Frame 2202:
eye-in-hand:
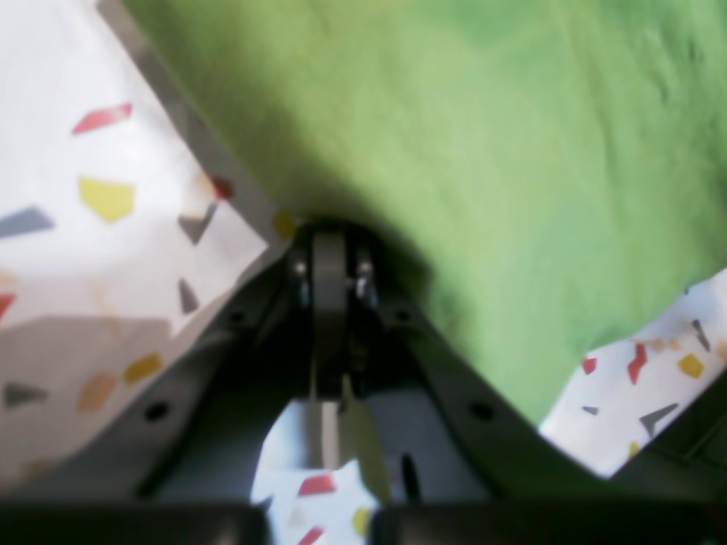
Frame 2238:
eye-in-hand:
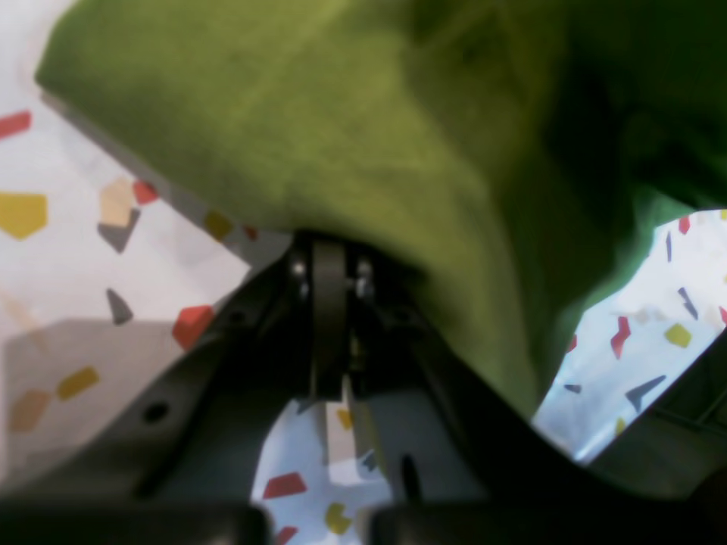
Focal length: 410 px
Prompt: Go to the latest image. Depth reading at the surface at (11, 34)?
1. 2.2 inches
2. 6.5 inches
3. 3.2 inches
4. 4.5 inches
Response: 3.

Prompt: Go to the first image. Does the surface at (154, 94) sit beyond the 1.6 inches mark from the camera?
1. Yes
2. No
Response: 1.

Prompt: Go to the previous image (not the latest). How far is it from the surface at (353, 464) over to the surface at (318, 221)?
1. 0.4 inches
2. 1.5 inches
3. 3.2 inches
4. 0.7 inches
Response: 3.

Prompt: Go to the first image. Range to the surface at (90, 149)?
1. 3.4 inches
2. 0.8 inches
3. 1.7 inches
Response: 1.

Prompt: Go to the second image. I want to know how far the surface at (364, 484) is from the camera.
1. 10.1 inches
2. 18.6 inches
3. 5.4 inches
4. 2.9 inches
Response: 3.

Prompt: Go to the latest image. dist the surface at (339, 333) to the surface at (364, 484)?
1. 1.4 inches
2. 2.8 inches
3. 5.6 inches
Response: 2.

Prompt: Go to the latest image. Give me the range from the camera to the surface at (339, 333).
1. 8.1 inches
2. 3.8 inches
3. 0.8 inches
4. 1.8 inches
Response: 2.

